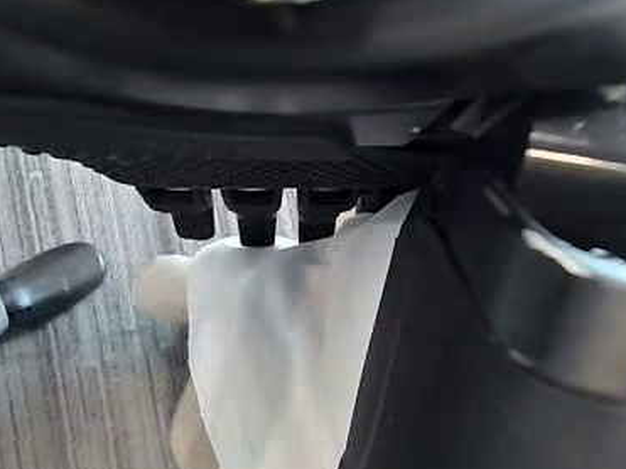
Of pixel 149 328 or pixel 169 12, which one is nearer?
pixel 169 12

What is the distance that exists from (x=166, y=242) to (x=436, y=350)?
569 millimetres

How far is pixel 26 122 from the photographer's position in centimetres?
6.0

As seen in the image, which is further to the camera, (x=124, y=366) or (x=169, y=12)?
(x=124, y=366)

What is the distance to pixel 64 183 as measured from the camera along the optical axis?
1.893ft

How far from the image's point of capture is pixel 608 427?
43 mm

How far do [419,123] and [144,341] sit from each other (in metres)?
0.56

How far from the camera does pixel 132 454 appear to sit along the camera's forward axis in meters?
0.54

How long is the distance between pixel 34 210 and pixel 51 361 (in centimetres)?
17.5

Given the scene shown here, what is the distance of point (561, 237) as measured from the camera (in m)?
0.05

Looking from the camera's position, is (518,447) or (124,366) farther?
(124,366)

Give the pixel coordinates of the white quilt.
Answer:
(265, 385)

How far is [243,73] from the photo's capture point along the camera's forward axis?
51 millimetres

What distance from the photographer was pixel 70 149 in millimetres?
71

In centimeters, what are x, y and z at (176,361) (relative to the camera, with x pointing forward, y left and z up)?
(56.9, 16.0, -14.9)

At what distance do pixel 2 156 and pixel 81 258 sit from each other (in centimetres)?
15.7

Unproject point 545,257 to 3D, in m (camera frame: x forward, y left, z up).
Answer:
(0.043, -0.020, -0.002)

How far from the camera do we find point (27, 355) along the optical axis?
21.22 inches
